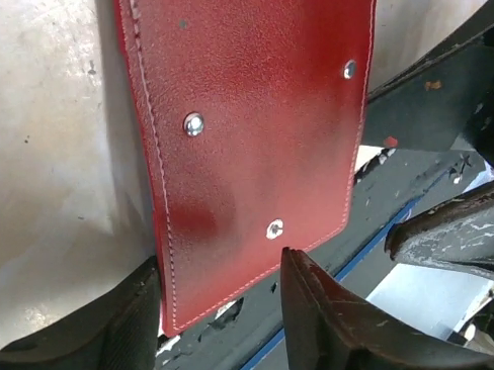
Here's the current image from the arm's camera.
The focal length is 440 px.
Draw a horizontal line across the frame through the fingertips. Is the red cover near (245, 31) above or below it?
In the frame, the red cover near (245, 31) is above the fingertips.
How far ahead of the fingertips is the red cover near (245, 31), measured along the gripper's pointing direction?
3.5 centimeters ahead.
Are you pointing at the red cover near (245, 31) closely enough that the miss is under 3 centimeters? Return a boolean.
False
